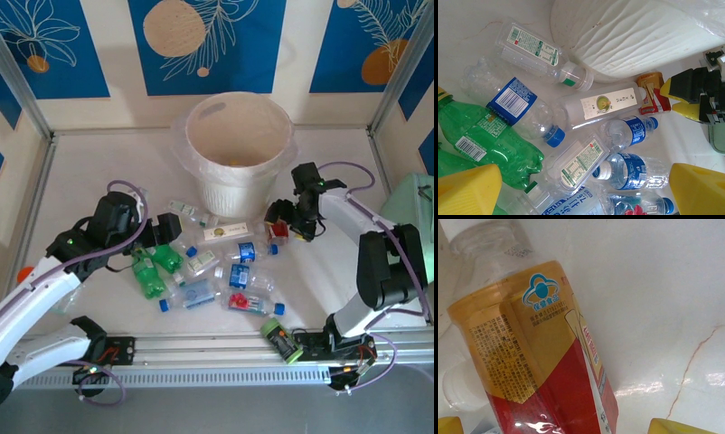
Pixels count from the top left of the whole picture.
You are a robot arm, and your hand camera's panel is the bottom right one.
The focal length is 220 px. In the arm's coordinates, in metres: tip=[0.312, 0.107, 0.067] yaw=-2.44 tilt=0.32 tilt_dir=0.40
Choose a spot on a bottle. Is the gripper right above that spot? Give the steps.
Bottle: at (537, 378)
Spot straight below the gripper: (555, 428)
Error right in the picture ≈ -0.006 m
Error up in the picture ≈ 0.025 m
Picture right, in the arm's axes = (cos(yaw), sin(yaw)) = (cos(-2.44), sin(-2.44)) = (-0.764, -0.645)
Picture up, in the arm's axes = (-sin(yaw), cos(yaw)) = (0.645, -0.764)
Move = error right · picture right + error up · picture up = -0.006 · (-0.764, -0.645) + 0.025 · (0.645, -0.764) = (0.021, -0.015) m
Goal = tip + move = (0.312, 0.107) + (0.021, -0.015) = (0.333, 0.092) m
Distance to move = √(0.021² + (-0.015)²) = 0.026 m
Lined up (within 0.02 m)? 0.026 ≥ 0.02, so no
